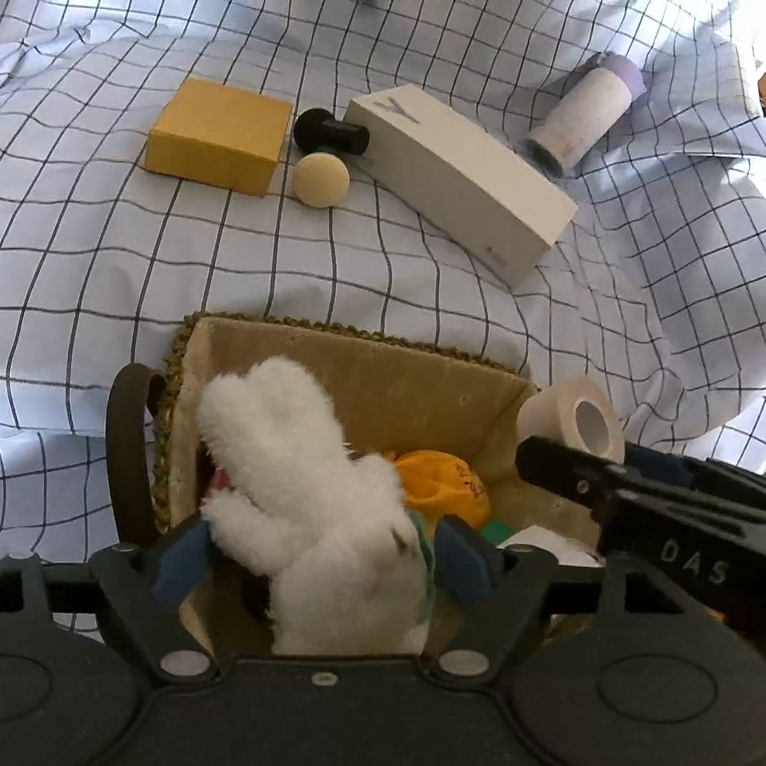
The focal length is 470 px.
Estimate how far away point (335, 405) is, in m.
0.27
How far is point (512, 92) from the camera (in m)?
0.44
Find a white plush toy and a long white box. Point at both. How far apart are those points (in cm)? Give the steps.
White plush toy: at (313, 519), depth ≈ 13.4 cm
Long white box: at (436, 158), depth ≈ 29.0 cm
Gap across the image ≈ 22.3 cm
Depth gap = 29.0 - 13.4 = 15.6 cm
Straight-line distance = sqrt(gap across the image^2 + depth gap^2) = sqrt(22.3^2 + 15.6^2) = 27.2 cm
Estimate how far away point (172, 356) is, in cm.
20.0
